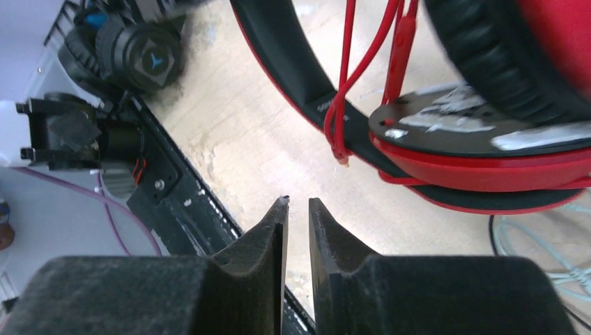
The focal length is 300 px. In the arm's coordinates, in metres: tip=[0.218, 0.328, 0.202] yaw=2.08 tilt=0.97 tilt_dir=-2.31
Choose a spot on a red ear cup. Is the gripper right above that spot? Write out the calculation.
Red ear cup: pixel (557, 17)
Where the gripper would land: (375, 186)
Gap right in the picture ≈ 0.085 m
Gap up in the picture ≈ 0.046 m
Picture right, in the arm's axes = (cos(yaw), sin(yaw)) = (cos(2.08), sin(2.08)) = (-0.487, 0.873)
Picture up, in the arm's axes = (-sin(yaw), cos(yaw)) = (-0.873, -0.487)
Move = gap right * picture right + gap up * picture up = 0.085 * (-0.487, 0.873) + 0.046 * (-0.873, -0.487) = (-0.082, 0.052) m
New position = tip + move = (0.218, 0.328) + (-0.082, 0.052) = (0.136, 0.380) m
Distance to move = sqrt((-0.082)^2 + 0.052^2) = 0.097 m
Lined up (within 0.02 m)? 0.097 >= 0.02, so no
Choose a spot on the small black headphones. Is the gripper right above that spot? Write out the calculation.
Small black headphones: pixel (122, 58)
Where the gripper would land: (375, 186)
Gap right in the picture ≈ -0.273 m
Gap up in the picture ≈ 0.148 m
Picture right, in the arm's axes = (cos(yaw), sin(yaw)) = (cos(2.08), sin(2.08)) = (-0.487, 0.873)
Picture up, in the arm's axes = (-sin(yaw), cos(yaw)) = (-0.873, -0.487)
Move = gap right * picture right + gap up * picture up = -0.273 * (-0.487, 0.873) + 0.148 * (-0.873, -0.487) = (0.004, -0.310) m
New position = tip + move = (0.218, 0.328) + (0.004, -0.310) = (0.222, 0.018) m
Distance to move = sqrt(0.004^2 + (-0.310)^2) = 0.310 m
Lined up (within 0.02 m)? 0.310 >= 0.02, so no
